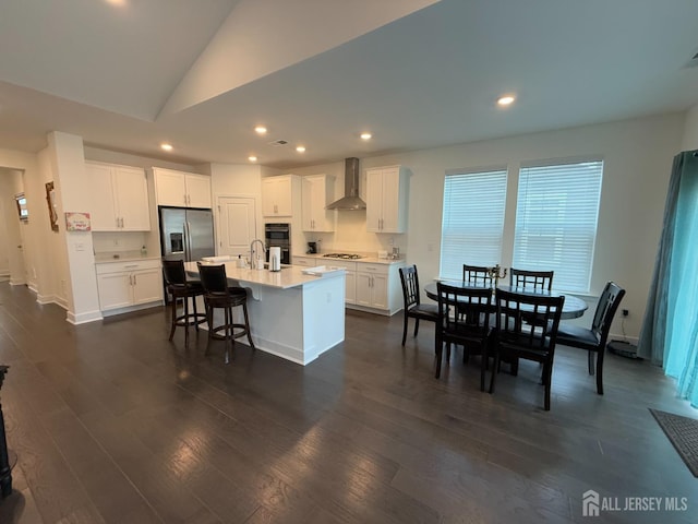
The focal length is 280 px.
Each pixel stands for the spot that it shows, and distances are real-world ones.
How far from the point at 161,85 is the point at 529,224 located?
5.04 metres

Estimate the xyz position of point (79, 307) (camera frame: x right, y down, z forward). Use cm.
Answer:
(-409, 69, 429)

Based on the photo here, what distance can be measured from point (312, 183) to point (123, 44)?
11.2ft

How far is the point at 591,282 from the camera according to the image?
3.76 meters

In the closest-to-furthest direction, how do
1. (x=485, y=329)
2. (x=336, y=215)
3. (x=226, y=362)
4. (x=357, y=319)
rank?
1. (x=485, y=329)
2. (x=226, y=362)
3. (x=357, y=319)
4. (x=336, y=215)

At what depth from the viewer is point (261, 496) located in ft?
5.09

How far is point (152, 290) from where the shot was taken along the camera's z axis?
507cm

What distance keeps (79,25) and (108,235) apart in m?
3.62

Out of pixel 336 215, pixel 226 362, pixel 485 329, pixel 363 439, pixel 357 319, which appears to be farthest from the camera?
pixel 336 215

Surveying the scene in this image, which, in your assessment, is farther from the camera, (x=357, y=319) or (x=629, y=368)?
(x=357, y=319)

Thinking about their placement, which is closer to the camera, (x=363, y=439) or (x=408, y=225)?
(x=363, y=439)

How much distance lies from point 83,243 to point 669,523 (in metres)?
6.57

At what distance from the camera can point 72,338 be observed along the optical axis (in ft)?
12.1

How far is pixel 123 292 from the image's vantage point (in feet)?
15.6

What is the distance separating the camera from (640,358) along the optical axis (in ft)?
10.4

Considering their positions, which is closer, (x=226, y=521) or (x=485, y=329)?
(x=226, y=521)

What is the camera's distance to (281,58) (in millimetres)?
2342

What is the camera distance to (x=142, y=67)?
2.96m

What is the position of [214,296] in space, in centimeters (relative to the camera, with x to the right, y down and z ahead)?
(-149, 38, 313)

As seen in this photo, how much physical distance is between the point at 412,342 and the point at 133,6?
4413mm

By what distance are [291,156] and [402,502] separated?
5174 mm

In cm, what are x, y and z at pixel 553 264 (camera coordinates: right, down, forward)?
(288, 4, 398)

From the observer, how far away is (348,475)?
66.6 inches
